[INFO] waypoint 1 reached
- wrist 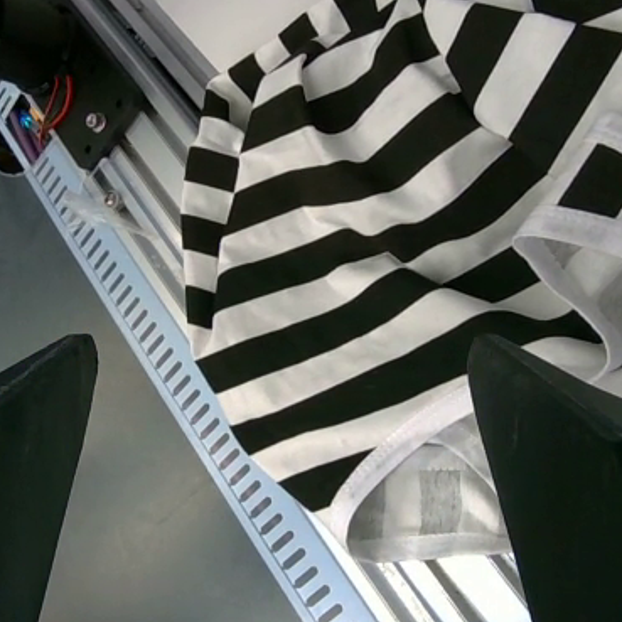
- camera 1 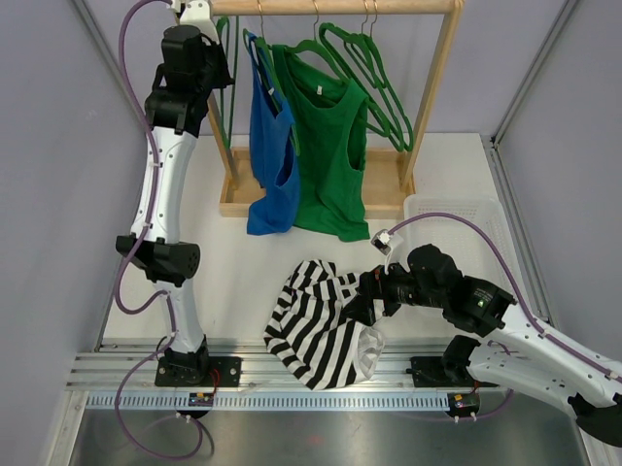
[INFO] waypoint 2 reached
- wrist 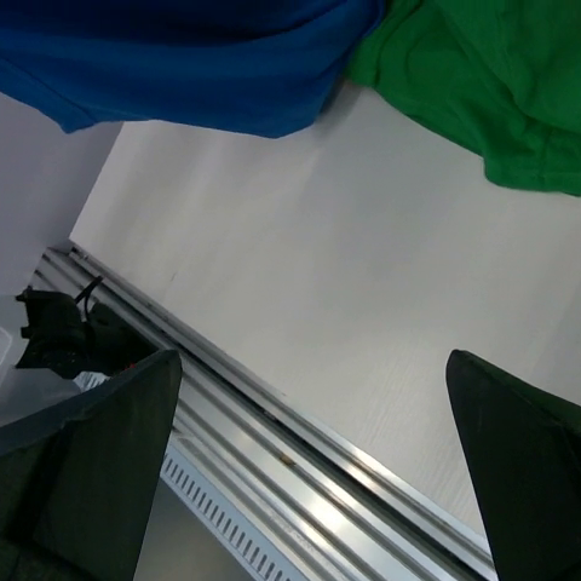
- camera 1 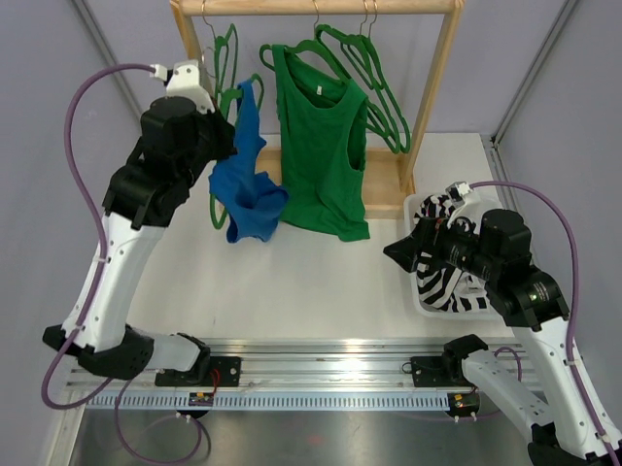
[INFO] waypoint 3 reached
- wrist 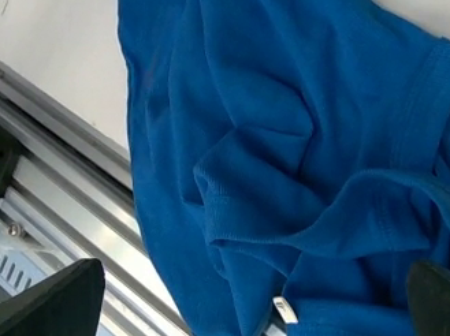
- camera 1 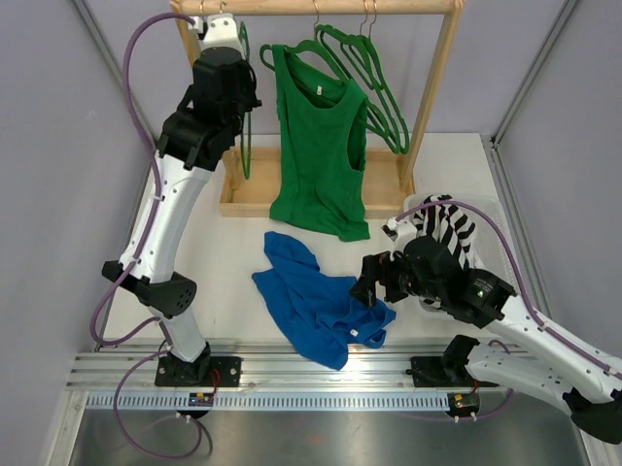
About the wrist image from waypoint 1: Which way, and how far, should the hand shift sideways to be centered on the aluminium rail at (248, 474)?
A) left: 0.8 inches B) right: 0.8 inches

A)

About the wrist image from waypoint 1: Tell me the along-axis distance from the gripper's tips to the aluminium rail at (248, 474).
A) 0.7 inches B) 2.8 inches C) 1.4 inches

B)

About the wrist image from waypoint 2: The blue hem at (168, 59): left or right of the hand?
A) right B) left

B)

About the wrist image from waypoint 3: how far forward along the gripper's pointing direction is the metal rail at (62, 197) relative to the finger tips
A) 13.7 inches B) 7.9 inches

B)

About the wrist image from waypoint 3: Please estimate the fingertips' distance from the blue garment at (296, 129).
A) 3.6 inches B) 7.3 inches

B)

